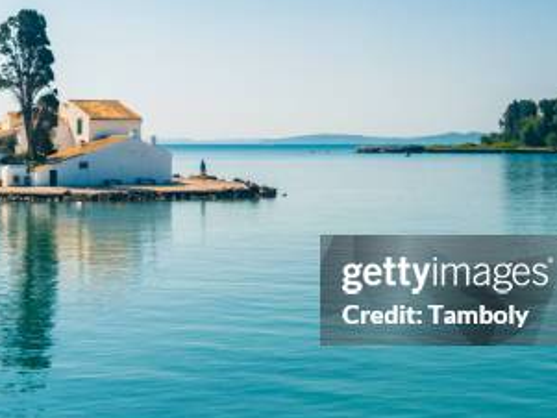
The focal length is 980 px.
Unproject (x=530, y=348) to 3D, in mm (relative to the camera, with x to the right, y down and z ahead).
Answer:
(7131, 3959, 28499)

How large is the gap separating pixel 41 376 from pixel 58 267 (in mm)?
21507

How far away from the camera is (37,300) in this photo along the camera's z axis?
36487 millimetres

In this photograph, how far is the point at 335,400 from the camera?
2253 cm

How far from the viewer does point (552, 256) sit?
51726mm

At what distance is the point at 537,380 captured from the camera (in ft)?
81.6

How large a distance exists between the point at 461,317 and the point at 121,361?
529 inches

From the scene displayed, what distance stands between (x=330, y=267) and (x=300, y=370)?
21727 mm

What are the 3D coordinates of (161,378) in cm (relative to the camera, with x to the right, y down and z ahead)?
(-289, 419, 2425)

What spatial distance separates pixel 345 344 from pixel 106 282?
1602 cm

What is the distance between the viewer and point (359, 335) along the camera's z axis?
2945 centimetres

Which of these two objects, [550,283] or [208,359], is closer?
[208,359]

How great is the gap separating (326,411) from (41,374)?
774 cm

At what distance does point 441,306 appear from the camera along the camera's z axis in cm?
3743

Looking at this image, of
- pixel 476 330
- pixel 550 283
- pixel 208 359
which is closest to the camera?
pixel 208 359

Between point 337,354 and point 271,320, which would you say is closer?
point 337,354

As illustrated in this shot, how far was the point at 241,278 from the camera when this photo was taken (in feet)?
138

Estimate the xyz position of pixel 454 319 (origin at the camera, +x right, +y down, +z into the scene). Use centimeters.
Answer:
(594, 373, 3382)

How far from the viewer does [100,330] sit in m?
30.5

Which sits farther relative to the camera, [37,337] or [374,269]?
[374,269]

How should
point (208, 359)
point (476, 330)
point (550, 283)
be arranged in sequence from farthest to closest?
1. point (550, 283)
2. point (476, 330)
3. point (208, 359)

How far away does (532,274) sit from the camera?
46978 millimetres

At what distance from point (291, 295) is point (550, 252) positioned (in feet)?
70.5
